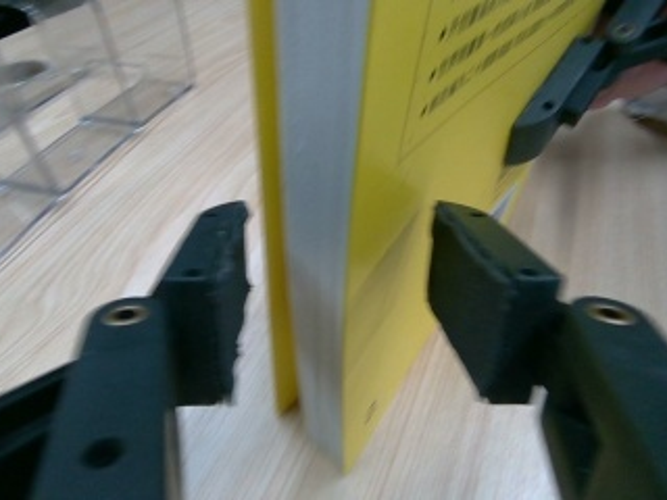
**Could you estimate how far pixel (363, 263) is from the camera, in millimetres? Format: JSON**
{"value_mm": 98}

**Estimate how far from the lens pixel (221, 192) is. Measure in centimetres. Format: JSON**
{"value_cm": 26.2}

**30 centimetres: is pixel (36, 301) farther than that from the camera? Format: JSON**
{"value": false}

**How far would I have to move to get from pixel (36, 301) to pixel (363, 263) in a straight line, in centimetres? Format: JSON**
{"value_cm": 18.2}

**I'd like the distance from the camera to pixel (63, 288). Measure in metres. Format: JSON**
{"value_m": 0.210}

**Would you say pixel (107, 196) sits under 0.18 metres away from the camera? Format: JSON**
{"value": false}

